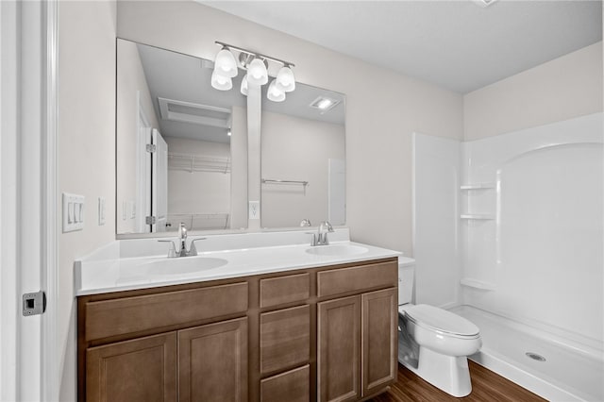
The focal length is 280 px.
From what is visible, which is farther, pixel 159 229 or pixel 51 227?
pixel 159 229

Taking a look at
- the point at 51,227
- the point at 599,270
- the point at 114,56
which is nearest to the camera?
the point at 51,227

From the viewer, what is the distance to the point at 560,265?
2.31 meters

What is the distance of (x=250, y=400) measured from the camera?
1221 mm

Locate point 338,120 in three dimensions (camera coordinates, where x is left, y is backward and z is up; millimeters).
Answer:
(-283, -2178, 630)

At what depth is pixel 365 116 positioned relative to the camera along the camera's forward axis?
2.33 m

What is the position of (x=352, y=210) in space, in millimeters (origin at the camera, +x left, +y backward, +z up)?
(-403, -2230, -79)

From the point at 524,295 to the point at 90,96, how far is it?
3.39 m

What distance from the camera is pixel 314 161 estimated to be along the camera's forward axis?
6.86ft

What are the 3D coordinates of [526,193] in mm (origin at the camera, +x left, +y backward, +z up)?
(-2025, -2521, 64)

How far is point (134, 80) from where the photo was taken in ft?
5.09

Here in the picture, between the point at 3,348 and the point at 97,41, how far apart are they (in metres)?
1.11

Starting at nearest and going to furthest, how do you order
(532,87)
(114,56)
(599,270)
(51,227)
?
(51,227) → (114,56) → (599,270) → (532,87)

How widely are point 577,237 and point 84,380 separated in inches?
126

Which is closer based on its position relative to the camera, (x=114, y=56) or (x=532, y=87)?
(x=114, y=56)

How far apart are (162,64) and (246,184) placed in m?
0.85

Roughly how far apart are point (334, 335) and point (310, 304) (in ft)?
0.76

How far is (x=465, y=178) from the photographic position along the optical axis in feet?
9.66

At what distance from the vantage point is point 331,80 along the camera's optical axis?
218 centimetres

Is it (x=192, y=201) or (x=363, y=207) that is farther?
(x=363, y=207)

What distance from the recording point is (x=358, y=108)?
229 centimetres

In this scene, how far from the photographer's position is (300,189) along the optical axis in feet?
6.70

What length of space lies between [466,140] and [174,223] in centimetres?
296
